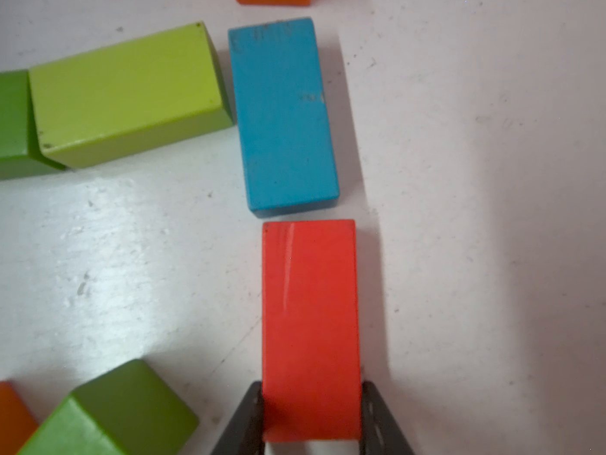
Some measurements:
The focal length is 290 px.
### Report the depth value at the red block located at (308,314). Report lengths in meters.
Roughly 0.087 m.

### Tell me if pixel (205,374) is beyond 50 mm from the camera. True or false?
True

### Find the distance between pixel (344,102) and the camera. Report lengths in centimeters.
Roughly 11.2 cm.

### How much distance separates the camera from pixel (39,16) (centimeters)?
Roughly 12.2 cm from the viewpoint.

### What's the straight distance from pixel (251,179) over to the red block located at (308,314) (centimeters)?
Best guess: 4.3 cm.

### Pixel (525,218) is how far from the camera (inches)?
I'd estimate 4.1 in.

